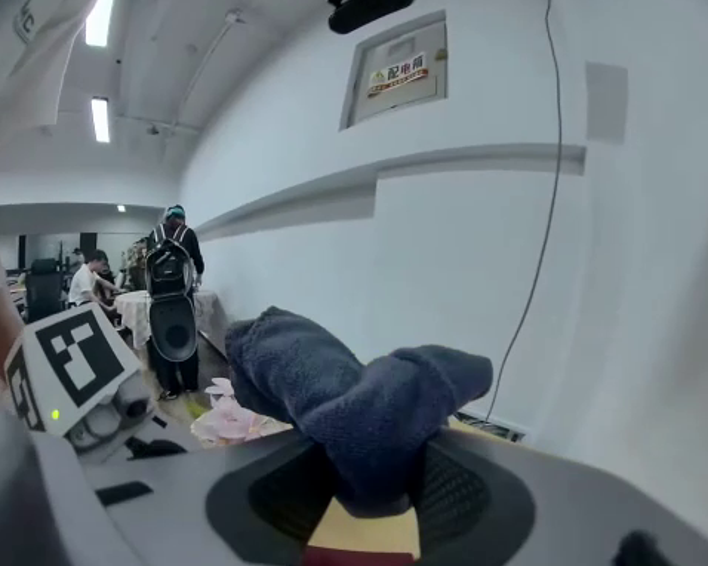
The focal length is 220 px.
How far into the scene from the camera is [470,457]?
56 mm

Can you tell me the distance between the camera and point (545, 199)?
472mm

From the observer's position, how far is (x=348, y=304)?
999 mm

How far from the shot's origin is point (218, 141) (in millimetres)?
1982

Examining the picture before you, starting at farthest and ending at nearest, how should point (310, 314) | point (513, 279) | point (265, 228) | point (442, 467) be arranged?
1. point (265, 228)
2. point (310, 314)
3. point (513, 279)
4. point (442, 467)

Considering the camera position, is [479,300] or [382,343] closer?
[479,300]

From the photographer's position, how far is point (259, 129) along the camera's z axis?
138.4 cm

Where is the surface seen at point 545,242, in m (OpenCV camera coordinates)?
(0.497, -0.122, 0.473)

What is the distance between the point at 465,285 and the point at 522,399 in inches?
14.59

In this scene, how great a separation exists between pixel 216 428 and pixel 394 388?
0.820 ft

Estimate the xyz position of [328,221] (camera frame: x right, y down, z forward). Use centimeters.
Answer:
(-12.8, -30.4, 110.2)

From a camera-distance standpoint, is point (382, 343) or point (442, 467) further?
point (382, 343)

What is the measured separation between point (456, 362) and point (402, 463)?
51 mm

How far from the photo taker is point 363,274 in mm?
950

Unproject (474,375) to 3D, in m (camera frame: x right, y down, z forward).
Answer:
(0.057, 0.043, 0.091)

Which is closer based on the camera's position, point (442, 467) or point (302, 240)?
point (442, 467)

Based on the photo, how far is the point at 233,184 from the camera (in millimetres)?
1591

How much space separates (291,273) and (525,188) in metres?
1.160

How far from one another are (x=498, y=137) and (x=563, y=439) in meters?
0.850

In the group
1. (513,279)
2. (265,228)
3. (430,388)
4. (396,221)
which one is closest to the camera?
(430,388)

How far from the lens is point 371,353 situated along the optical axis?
0.810 m

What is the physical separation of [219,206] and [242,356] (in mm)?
2100

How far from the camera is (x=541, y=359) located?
456 millimetres
